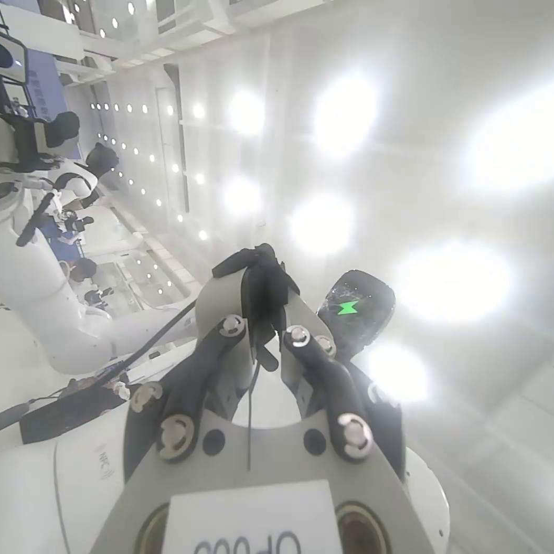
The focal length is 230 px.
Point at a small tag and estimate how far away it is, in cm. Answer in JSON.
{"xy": [291, 518], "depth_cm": 4.3}
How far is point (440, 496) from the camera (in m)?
0.310
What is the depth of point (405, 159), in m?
3.180
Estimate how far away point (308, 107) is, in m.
3.813
